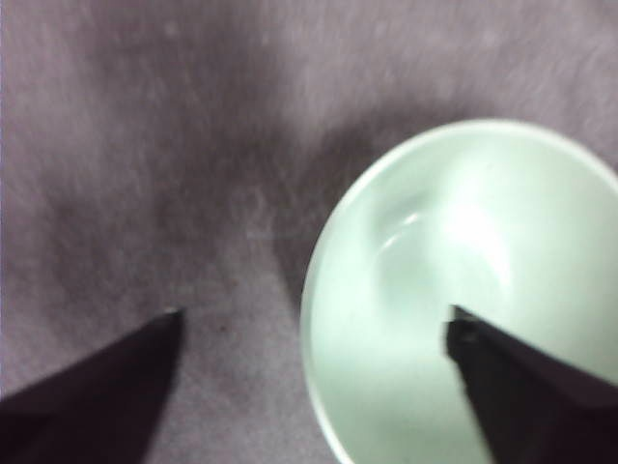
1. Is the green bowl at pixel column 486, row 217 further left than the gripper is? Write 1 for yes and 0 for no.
0
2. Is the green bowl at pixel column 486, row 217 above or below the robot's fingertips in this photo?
In the photo, the green bowl at pixel column 486, row 217 is above the robot's fingertips.
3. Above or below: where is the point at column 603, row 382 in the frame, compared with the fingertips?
In the frame, the point at column 603, row 382 is below the fingertips.
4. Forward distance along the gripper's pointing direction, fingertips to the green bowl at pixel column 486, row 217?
That'd be 6.7 cm.
